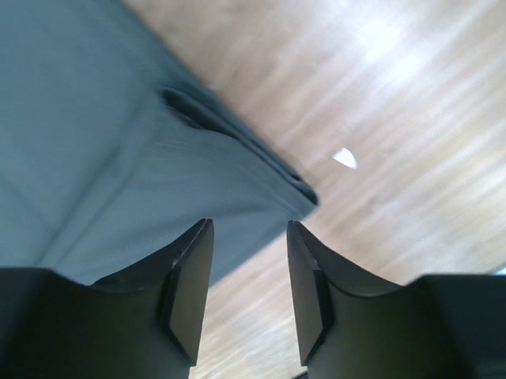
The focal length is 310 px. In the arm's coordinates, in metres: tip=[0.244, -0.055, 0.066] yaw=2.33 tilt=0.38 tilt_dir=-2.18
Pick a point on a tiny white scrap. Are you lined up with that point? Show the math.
Tiny white scrap: pixel (343, 155)
Spot straight below the gripper: (256, 177)
Error right in the image: about 0.053 m
Error up in the image: about 0.016 m
Image right, in the arm's axes = (cos(yaw), sin(yaw)) = (cos(2.33), sin(2.33)) = (-0.688, 0.725)
Image up, in the arm's axes = (-sin(yaw), cos(yaw)) = (-0.725, -0.688)
Move = error right * image right + error up * image up = 0.053 * (-0.688, 0.725) + 0.016 * (-0.725, -0.688) = (-0.048, 0.027) m
New position = tip + move = (0.244, -0.055) + (-0.048, 0.027) = (0.196, -0.028) m
Distance to move = sqrt((-0.048)^2 + 0.027^2) = 0.055 m
Lined up (within 0.02 m)? 0.055 >= 0.02, so no
